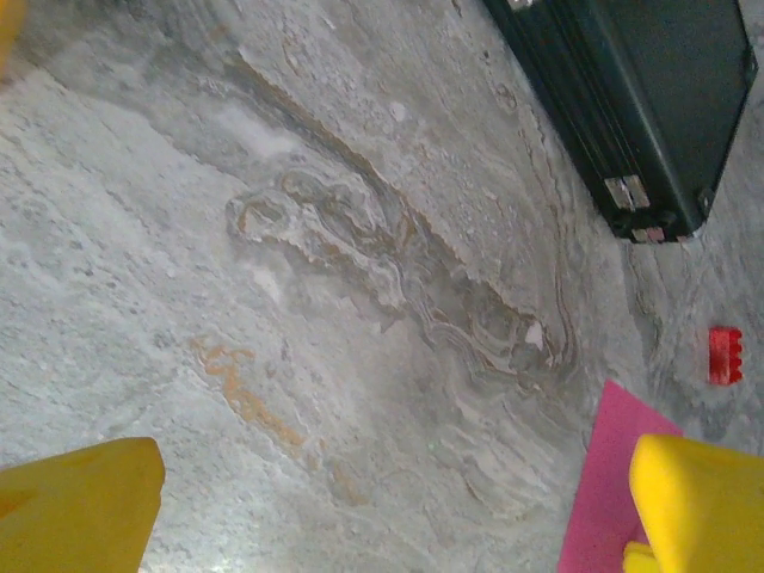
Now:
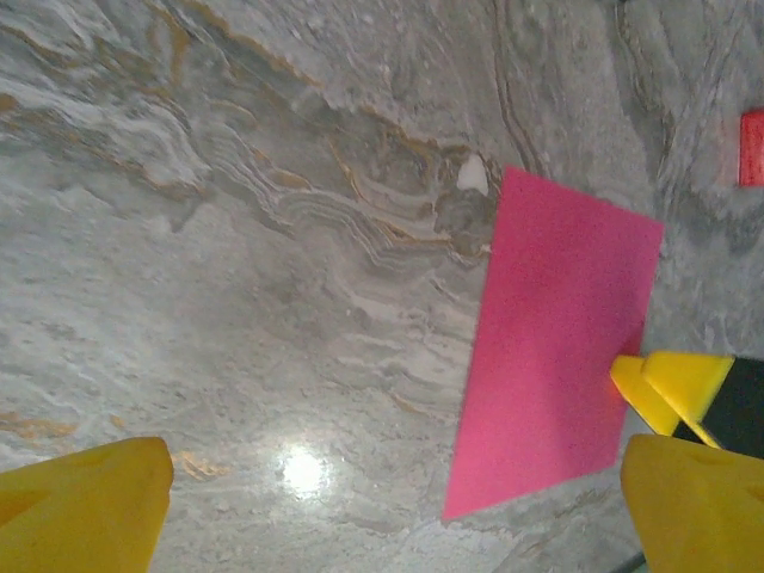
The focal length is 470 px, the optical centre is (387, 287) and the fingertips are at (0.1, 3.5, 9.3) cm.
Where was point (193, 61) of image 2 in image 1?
[413, 242]
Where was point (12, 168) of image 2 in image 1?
[326, 282]
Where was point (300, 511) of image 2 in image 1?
[394, 554]
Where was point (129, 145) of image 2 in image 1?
[375, 280]
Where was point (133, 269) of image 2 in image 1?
[357, 349]
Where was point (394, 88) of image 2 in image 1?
[501, 273]
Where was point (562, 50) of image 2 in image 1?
[594, 266]
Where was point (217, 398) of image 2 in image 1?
[373, 446]
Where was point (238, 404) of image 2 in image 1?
[382, 454]
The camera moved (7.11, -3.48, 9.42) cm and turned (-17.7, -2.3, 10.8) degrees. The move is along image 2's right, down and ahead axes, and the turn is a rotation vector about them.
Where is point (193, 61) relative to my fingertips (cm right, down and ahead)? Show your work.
Same point in image 1: (413, 242)
Lens distortion: small
With the camera's turn undone = (413, 242) rotated by (17.7, 2.3, -10.8) degrees = (411, 80)
Disparity in x = 411 − 193 = 218 px
Pixels from centre = 411 − 387 = 24 px
Depth = (focal length × move right − pixels from centre × move ahead) / disparity = (470 × 7.11 − 24 × 9.42) / 218 = (3341.7 − 226.08) / 218 = 3115.62 / 218 = 14.3 cm
Right of the camera ≈ -6.0 cm
Down from the camera ≈ -7.0 cm
From the fingertips = (right, down, depth) − fingertips = (-6.0, -7.0, 14.3) − (0.1, 3.5, 9.3) = (-6.1, -10.5, 5.0) cm
Would closing now pinch that exact spot? no
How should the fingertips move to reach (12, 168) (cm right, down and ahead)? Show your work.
Same point in image 1: (326, 282)
Lens distortion: small
With the camera's turn undone = (326, 282) rotated by (17.7, 2.3, -10.8) degrees = (329, 143)
Disparity in x = 329 − 12 = 317 px
Pixels from centre = 329 − 387 = -58 px
Depth = (focal length × move right − pixels from centre × move ahead) / disparity = (470 × 7.11 − (-58) × 9.42) / 317 = (3341.7 − (-546.36)) / 317 = 3888.06 / 317 = 12.3 cm
Right of the camera ≈ -10.0 cm
Down from the camera ≈ -3.1 cm
From the fingertips = (right, down, depth) − fingertips = (-10.0, -3.1, 12.3) − (0.1, 3.5, 9.3) = (-10.1, -6.6, 3.0) cm
Would closing now pinch that exact spot? no
